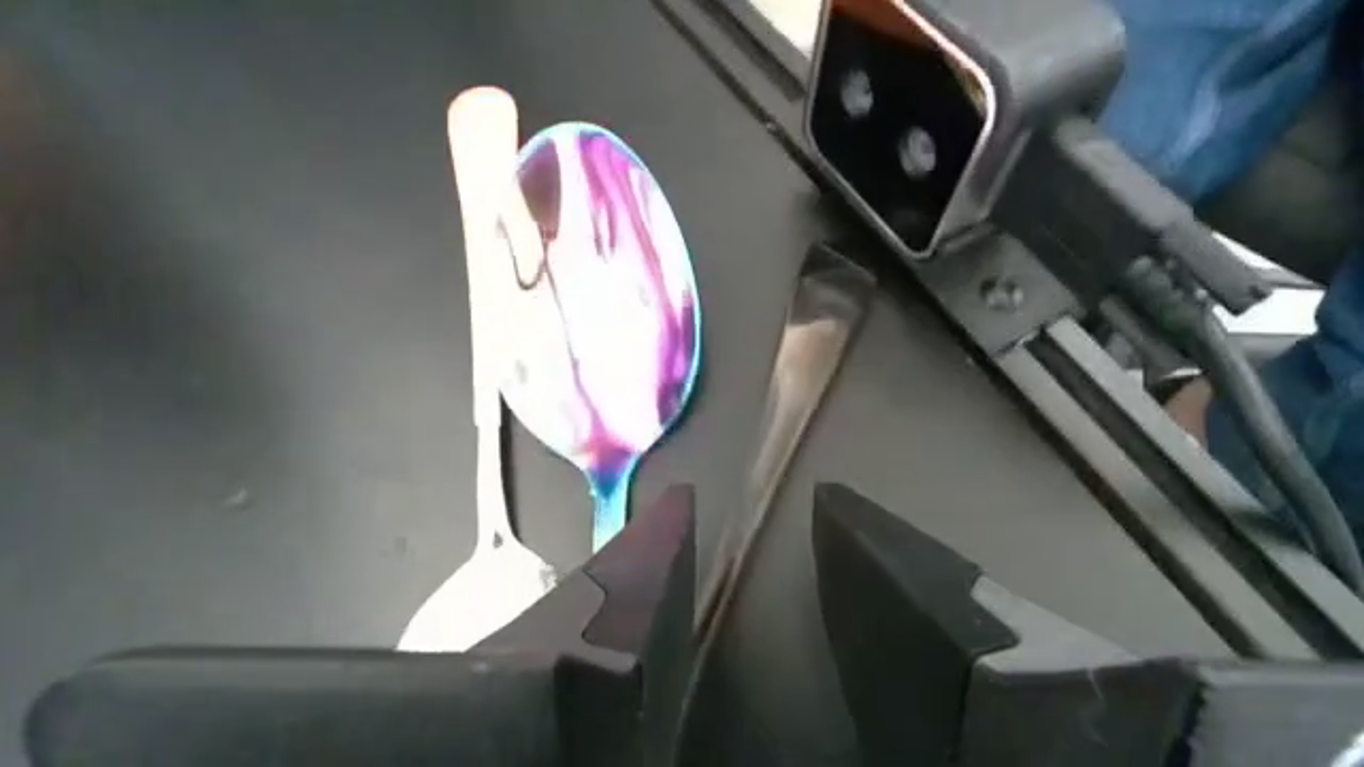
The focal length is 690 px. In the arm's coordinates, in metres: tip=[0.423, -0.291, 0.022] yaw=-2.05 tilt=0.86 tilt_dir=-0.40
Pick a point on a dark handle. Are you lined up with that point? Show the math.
Dark handle: pixel (783, 416)
Spot straight below the gripper: (753, 548)
Offset right in the picture ≈ 0.007 m
Offset up in the picture ≈ 0.025 m
Picture right, in the arm's axes = (cos(yaw), sin(yaw)) = (cos(-2.05), sin(-2.05)) = (-0.461, -0.887)
Picture up, in the arm's axes = (-sin(yaw), cos(yaw)) = (0.887, -0.461)
Move = offset right × picture right + offset up × picture up = 0.007 × (-0.461, -0.887) + 0.025 × (0.887, -0.461) = (0.019, -0.018) m
Target = tip + move = (0.423, -0.291) + (0.019, -0.018) = (0.442, -0.309) m
Distance to move = √(0.019² + (-0.018)²) = 0.026 m
Lined up (within 0.02 m)? 0.026 ≥ 0.02, so no
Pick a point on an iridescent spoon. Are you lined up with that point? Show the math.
Iridescent spoon: pixel (616, 320)
Spot straight below the gripper: (753, 548)
Offset right in the picture ≈ -0.025 m
Offset up in the picture ≈ 0.041 m
Picture right, in the arm's axes = (cos(yaw), sin(yaw)) = (cos(-2.05), sin(-2.05)) = (-0.461, -0.887)
Picture up, in the arm's axes = (-sin(yaw), cos(yaw)) = (0.887, -0.461)
Move = offset right × picture right + offset up × picture up = -0.025 × (-0.461, -0.887) + 0.041 × (0.887, -0.461) = (0.048, 0.003) m
Target = tip + move = (0.423, -0.291) + (0.048, 0.003) = (0.471, -0.288) m
Distance to move = √(0.048² + 0.003²) = 0.048 m
Lined up (within 0.02 m)? 0.048 ≥ 0.02, so no
